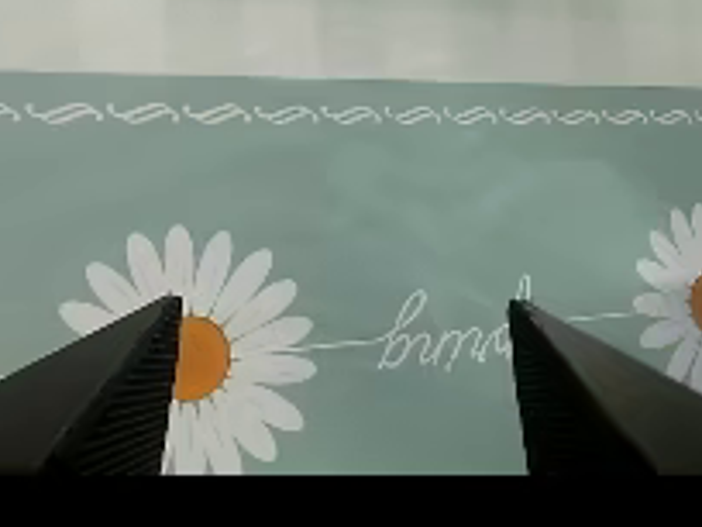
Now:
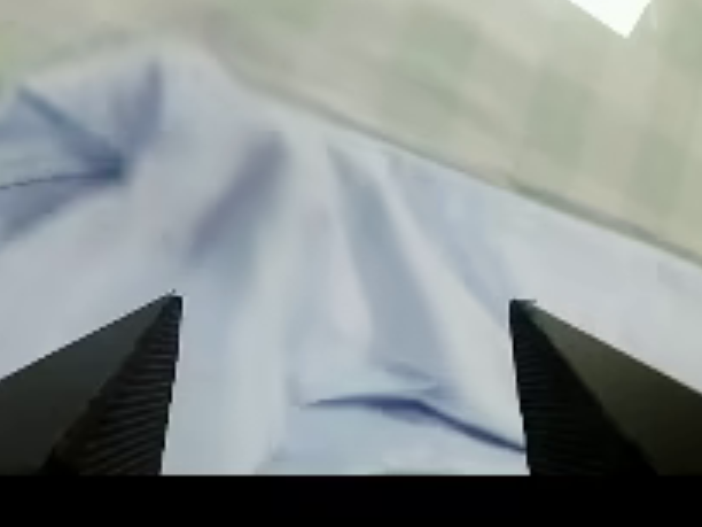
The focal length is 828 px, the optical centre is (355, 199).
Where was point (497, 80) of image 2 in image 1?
out of view
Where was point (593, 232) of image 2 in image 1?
out of view
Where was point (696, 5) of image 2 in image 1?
out of view
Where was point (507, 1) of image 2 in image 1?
out of view
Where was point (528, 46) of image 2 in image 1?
out of view
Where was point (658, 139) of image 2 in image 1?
out of view
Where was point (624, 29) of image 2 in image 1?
out of view
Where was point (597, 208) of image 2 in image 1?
out of view
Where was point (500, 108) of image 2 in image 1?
out of view
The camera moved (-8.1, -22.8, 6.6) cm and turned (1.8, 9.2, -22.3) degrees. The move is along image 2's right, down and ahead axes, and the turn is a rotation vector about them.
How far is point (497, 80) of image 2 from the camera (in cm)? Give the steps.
Same point in image 1: out of view, so can't triangulate
Estimated depth ≈ 36.4 cm
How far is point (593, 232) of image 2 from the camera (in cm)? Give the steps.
Same point in image 1: out of view, so can't triangulate
Estimated depth ≈ 41.2 cm
